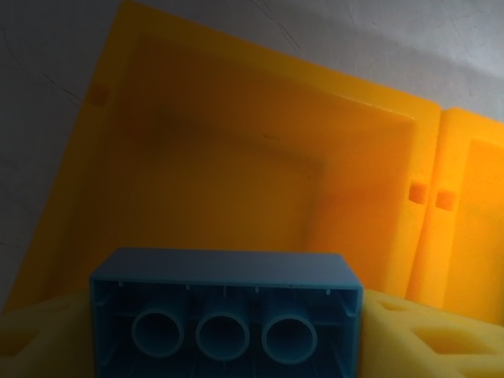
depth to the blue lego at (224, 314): 7.5 cm
